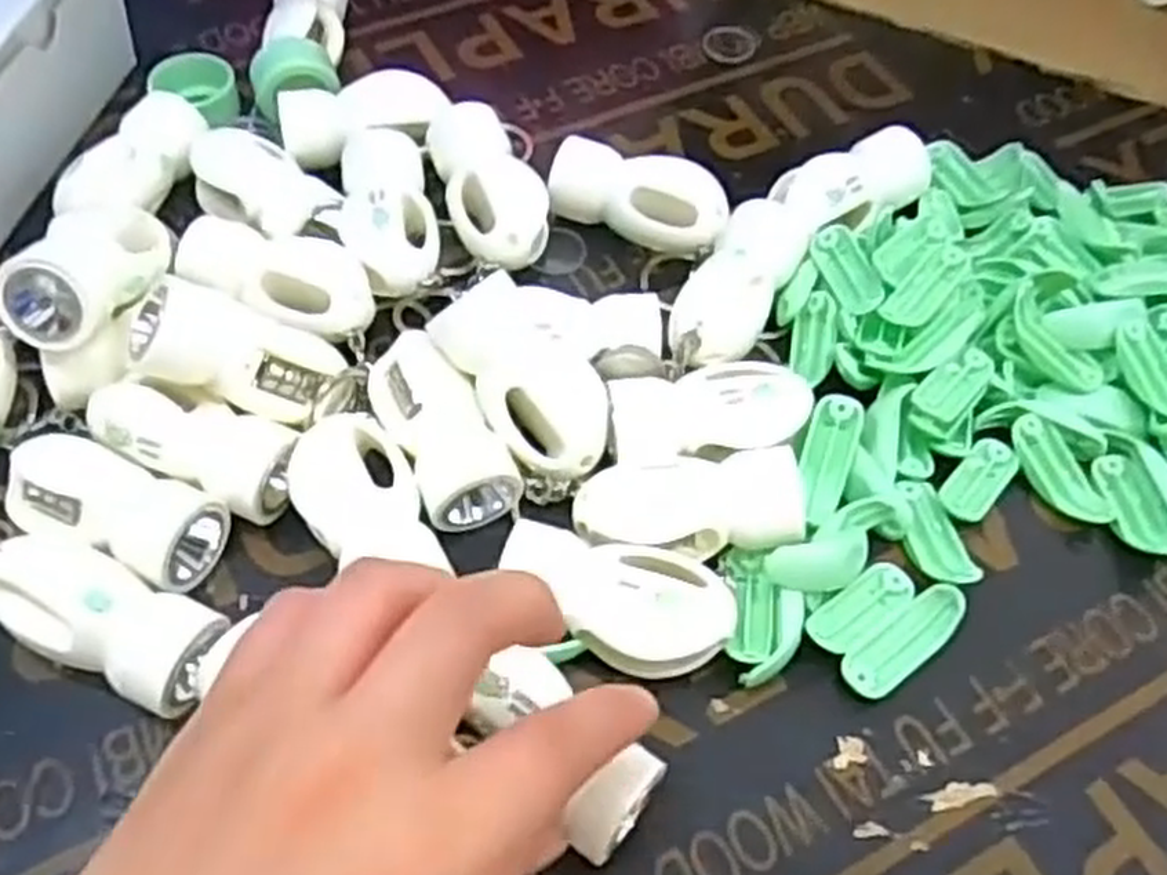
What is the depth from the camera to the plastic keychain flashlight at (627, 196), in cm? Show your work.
Edges: (551, 164), (726, 223)
Actual size across the view ≈ 6.9 cm
Size in the image = √((726 − 551)² + (223 − 164)²) = 185 px
Focal length ≈ 1080 px
Distance from the camera = focal length × actual size ÷ size in the image = 1080 × 6.9 ÷ 185 = 40.3 cm
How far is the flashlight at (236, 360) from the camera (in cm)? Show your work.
Edges: (133, 309), (337, 375)
Actual size across the view ≈ 6.4 cm
Size in the image = √((337 − 133)² + (375 − 309)²) = 214 px
Distance from the camera = focal length × actual size ÷ size in the image = 1080 × 6.4 ÷ 214 = 32.3 cm
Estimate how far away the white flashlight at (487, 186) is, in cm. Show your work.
Edges: (464, 102), (520, 269)
Actual size across the view ≈ 6.6 cm
Size in the image = √((520 − 464)² + (269 − 102)²) = 176 px
Distance from the camera = focal length × actual size ÷ size in the image = 1080 × 6.6 ÷ 176 = 40.5 cm
